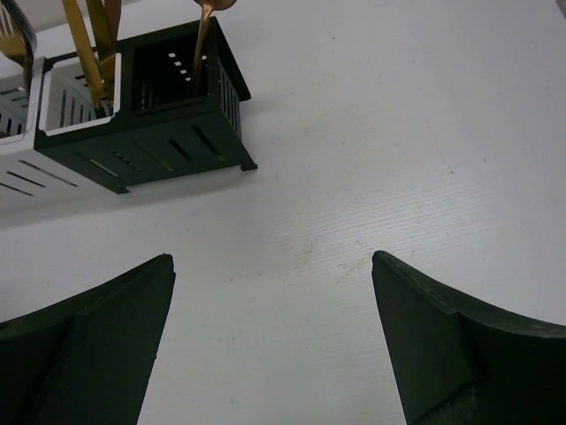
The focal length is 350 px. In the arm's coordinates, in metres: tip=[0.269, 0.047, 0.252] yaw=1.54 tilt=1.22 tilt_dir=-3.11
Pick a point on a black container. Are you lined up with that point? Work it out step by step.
Black container: at (178, 133)
Spot straight below the gripper: (322, 305)
Gap right in the picture ≈ -0.118 m
Gap up in the picture ≈ 0.152 m
Picture right, in the arm's axes = (cos(yaw), sin(yaw)) = (cos(1.54), sin(1.54)) = (0.031, 1.000)
Picture up, in the arm's axes = (-sin(yaw), cos(yaw)) = (-1.000, 0.031)
Move = gap right × picture right + gap up × picture up = -0.118 × (0.031, 1.000) + 0.152 × (-1.000, 0.031) = (-0.156, -0.113) m
Goal = tip + move = (0.269, 0.047) + (-0.156, -0.113) = (0.113, -0.066) m
Length of the move = √((-0.156)² + (-0.113)²) = 0.193 m
Lined up (within 0.02 m)? 0.193 ≥ 0.02, so no
